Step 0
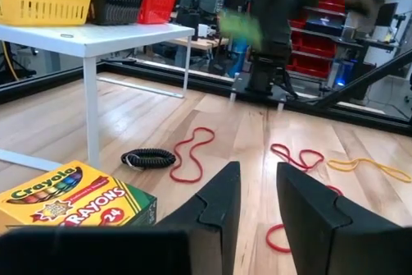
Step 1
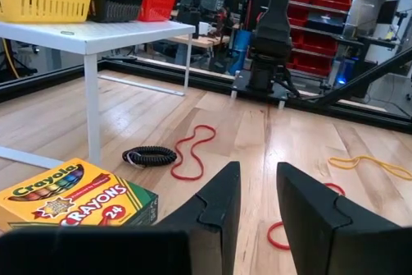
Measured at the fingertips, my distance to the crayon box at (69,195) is 17.3 centimetres.
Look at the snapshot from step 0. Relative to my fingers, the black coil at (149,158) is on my left.
